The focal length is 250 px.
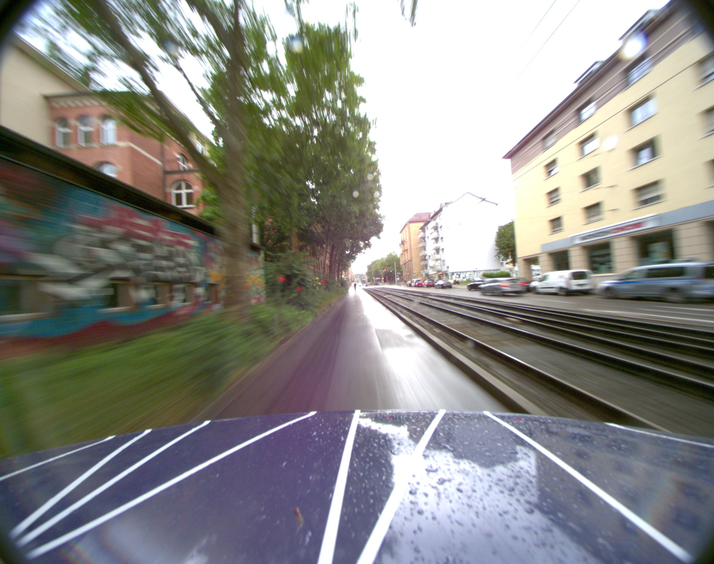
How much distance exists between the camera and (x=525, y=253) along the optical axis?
1129 inches

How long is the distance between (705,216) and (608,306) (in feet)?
30.8

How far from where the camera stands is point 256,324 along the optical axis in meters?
6.16

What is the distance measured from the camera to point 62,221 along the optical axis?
18.8ft

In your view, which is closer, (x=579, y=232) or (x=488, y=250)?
(x=579, y=232)

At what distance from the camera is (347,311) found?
14.9 metres

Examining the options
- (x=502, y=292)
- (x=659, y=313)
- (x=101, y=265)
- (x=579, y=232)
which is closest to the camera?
(x=101, y=265)

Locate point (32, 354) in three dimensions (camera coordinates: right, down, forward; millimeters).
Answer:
(-6562, 1409, 5055)

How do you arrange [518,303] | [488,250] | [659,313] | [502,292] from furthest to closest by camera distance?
[488,250]
[502,292]
[518,303]
[659,313]

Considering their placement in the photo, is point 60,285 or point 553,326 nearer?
point 60,285

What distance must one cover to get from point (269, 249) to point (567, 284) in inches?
913

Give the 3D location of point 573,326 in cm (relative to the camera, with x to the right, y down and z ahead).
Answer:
(591, 115, 688)

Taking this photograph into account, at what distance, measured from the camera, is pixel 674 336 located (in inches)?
228

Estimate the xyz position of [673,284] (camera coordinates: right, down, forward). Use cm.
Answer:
(1412, 0, 1125)

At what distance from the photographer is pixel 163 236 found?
28.4 feet

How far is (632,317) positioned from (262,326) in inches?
462

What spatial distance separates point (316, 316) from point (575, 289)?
17.4 m

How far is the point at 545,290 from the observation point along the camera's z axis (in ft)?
63.0

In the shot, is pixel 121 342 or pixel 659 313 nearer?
pixel 121 342

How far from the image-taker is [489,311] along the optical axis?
429 inches

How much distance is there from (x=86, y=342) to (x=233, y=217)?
5.01 m

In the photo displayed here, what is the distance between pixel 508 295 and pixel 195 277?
64.0 ft

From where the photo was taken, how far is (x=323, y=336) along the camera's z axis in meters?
8.11
